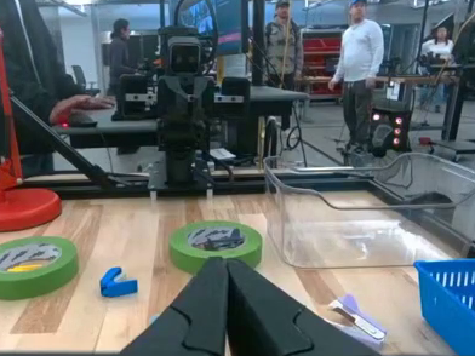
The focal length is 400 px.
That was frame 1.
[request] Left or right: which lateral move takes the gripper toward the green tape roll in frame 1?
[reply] left
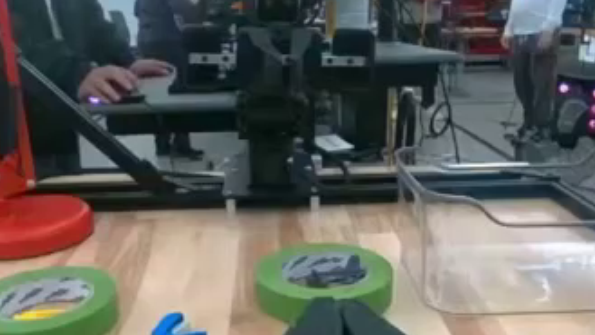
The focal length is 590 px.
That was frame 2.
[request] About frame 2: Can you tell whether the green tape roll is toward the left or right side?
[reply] left
